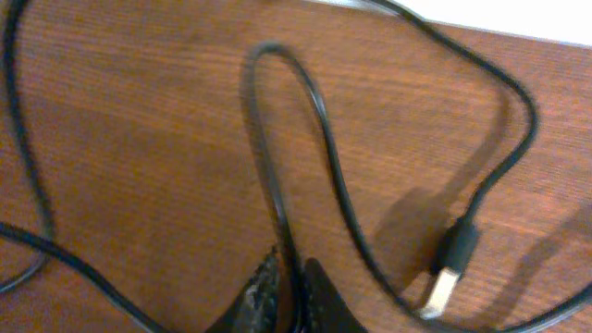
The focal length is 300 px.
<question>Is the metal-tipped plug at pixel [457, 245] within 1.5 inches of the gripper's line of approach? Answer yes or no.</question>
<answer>No.</answer>
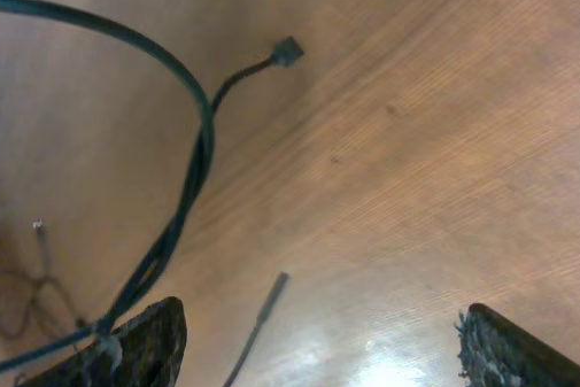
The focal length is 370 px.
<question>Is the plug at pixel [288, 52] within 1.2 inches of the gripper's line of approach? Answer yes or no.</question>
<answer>No.</answer>
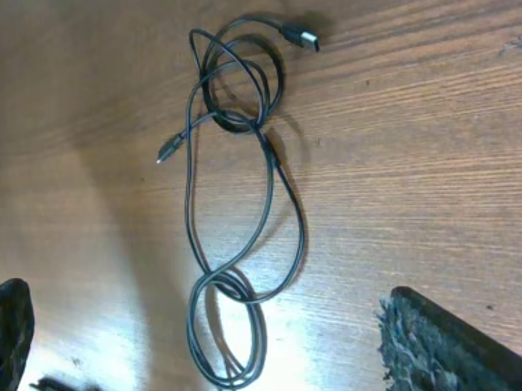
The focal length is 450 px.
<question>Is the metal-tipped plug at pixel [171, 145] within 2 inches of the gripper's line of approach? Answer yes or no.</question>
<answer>No.</answer>
